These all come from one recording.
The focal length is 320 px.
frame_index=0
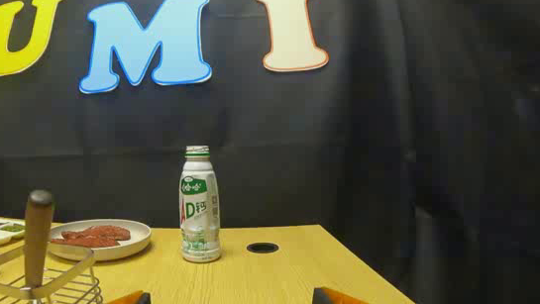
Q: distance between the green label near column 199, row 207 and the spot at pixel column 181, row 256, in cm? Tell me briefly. The distance is about 11.2 centimetres.
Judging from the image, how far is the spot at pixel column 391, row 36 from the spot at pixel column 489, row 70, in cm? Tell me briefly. My estimate is 35.4 centimetres.
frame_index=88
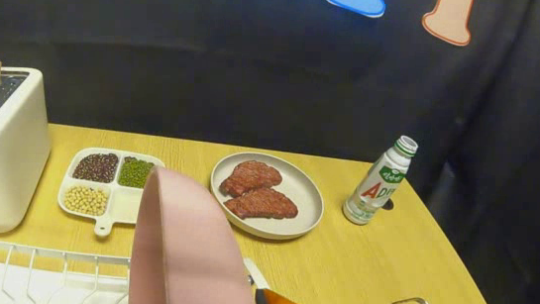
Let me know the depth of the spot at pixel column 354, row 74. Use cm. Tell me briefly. Its depth is about 71.7 centimetres.
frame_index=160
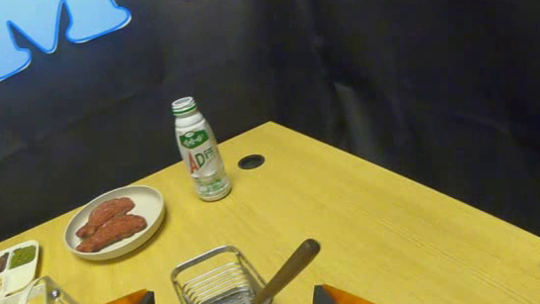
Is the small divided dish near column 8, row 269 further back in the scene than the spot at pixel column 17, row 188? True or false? false
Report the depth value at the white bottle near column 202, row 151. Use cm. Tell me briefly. Somewhere near 50.6 centimetres.
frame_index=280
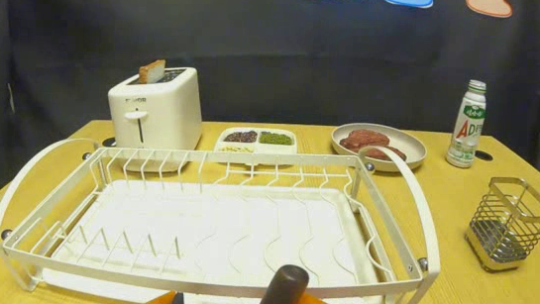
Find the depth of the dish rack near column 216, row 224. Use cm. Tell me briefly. About 40.6 centimetres.
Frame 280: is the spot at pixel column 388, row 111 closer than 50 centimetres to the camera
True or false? false
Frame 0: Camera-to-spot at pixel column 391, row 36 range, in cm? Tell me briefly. Depth: 80.7 centimetres.
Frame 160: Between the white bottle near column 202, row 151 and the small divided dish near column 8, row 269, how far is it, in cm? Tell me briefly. Approximately 44.9 centimetres.
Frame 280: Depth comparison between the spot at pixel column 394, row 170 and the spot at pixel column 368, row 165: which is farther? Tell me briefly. The spot at pixel column 394, row 170, it's more distant.
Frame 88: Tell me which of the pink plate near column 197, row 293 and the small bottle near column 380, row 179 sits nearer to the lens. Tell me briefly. Looks like the pink plate.
